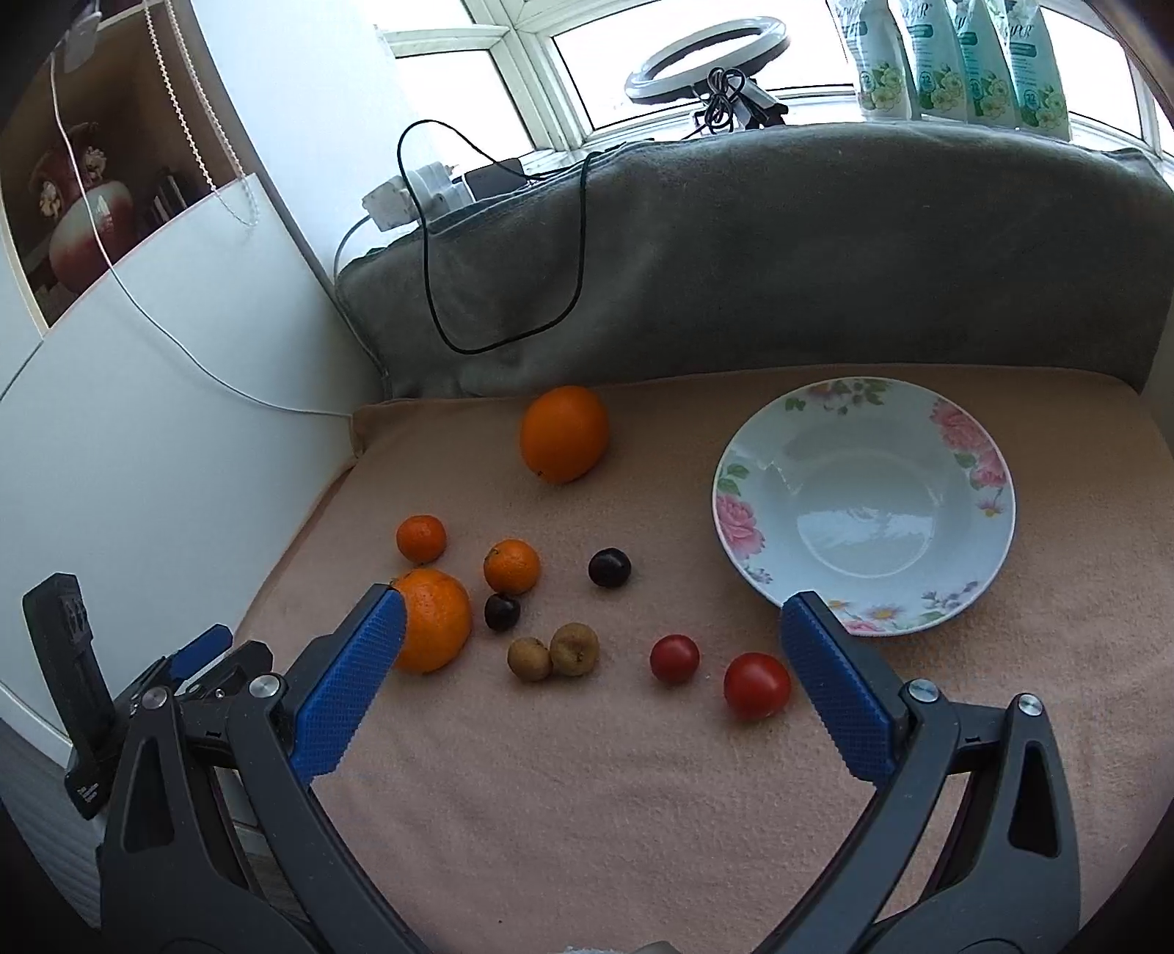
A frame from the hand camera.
[request] Someone sees this photo directly on a screen. Which half, right or left, should they look at to find the part of the floral plate @ (870, 494)?
[reply] right
[request] Is a small leftward camera yaw a good way to centre the floral plate @ (870, 494)?
[reply] no
